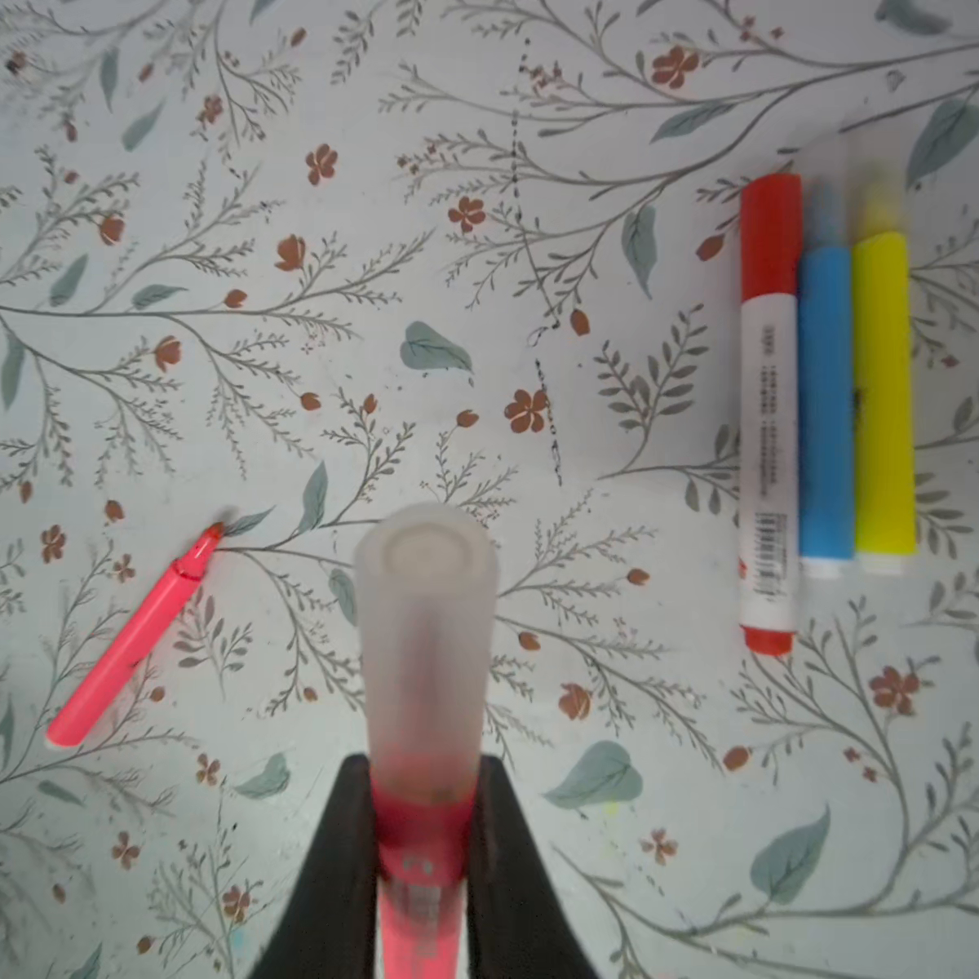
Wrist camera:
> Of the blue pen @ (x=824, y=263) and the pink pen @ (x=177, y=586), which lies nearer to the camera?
the blue pen
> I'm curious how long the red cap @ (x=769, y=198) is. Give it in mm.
37 mm
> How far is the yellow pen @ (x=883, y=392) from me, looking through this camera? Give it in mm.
166 mm
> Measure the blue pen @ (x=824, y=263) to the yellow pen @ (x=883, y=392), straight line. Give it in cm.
4.2 cm
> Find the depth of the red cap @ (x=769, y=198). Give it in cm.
17.9 cm
